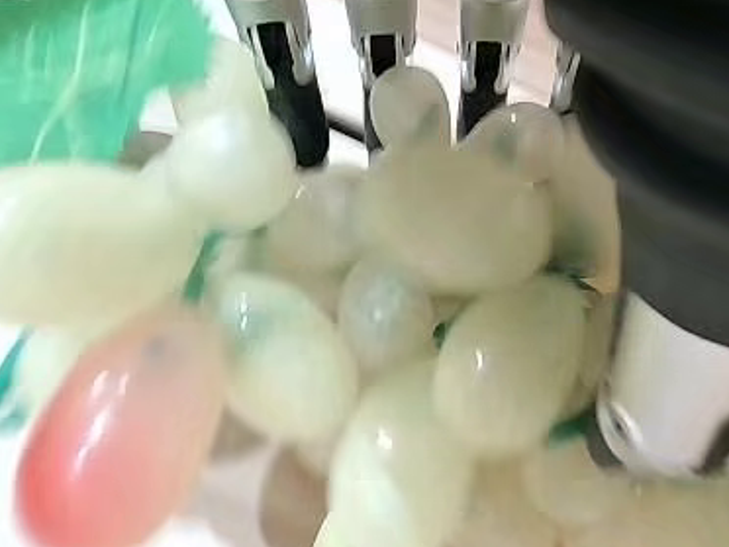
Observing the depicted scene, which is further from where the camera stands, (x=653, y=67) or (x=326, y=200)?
(x=326, y=200)

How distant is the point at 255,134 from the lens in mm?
117

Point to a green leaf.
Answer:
(53,75)

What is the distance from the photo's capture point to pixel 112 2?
0.167 meters

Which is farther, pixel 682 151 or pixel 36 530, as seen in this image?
pixel 36 530

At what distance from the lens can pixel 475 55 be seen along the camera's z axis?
14.5 cm

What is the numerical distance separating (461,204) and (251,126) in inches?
1.68

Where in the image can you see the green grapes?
(443, 291)

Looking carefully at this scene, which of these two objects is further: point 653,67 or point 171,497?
point 171,497

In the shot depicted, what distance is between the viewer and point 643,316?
7.0 cm

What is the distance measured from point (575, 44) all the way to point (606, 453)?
6.5cm

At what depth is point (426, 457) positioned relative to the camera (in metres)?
0.101

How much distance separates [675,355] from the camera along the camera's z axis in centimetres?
7.0

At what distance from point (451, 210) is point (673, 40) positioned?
58mm

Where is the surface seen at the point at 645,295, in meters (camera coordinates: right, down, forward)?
(0.033, 0.003, 0.069)

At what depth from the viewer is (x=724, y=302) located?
6.2 centimetres

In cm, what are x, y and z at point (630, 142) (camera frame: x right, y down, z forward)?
(2.6, -1.3, 5.7)

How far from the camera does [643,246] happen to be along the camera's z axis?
0.065m
